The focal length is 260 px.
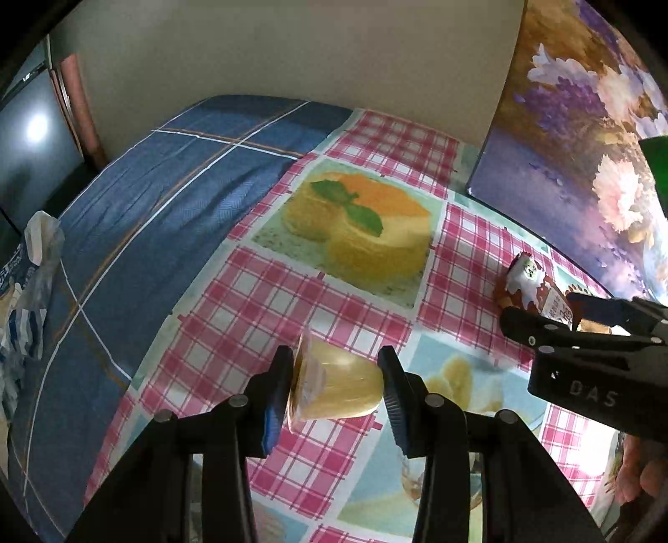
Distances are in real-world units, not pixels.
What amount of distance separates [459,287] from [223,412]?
0.153 m

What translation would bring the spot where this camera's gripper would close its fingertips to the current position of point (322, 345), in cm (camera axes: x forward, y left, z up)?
(-3.1, 0.4, 1.2)

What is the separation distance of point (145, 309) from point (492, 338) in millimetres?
228

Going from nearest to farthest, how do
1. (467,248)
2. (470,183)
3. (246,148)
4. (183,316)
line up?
(183,316) → (467,248) → (470,183) → (246,148)

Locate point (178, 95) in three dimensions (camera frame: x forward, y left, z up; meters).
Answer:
(0.359, 0.335, 0.415)

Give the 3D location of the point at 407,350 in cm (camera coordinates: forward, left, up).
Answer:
(13.5, -4.1, -3.5)

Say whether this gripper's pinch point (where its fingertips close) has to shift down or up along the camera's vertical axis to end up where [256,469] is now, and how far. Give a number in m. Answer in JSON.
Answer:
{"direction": "down", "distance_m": 0.056}

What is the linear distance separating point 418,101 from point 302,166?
18.5cm

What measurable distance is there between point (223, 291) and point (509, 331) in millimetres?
175

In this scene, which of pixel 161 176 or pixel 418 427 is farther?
pixel 161 176

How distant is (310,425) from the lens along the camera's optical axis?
11.4cm

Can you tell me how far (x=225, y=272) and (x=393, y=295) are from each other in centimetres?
10.6

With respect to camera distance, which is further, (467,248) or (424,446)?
(467,248)

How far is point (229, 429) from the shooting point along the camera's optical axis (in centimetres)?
6.2

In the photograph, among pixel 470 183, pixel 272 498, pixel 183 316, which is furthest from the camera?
pixel 470 183

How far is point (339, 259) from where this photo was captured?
162mm

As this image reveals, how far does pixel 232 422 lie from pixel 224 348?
0.071m

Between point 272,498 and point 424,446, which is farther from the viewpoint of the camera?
point 272,498

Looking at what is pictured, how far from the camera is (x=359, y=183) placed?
0.199 metres

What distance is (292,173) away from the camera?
0.666 ft

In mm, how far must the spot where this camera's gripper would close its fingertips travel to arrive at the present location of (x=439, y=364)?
61

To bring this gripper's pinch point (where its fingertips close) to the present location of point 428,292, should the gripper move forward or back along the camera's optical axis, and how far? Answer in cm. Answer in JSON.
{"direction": "forward", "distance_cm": 2.3}

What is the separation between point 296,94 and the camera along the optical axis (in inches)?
11.72

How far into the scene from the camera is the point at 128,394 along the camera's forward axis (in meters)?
0.109

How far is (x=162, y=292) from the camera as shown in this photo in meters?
0.144

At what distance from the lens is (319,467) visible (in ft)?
0.339

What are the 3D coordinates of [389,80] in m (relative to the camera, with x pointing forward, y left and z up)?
(0.237, -0.070, 0.258)
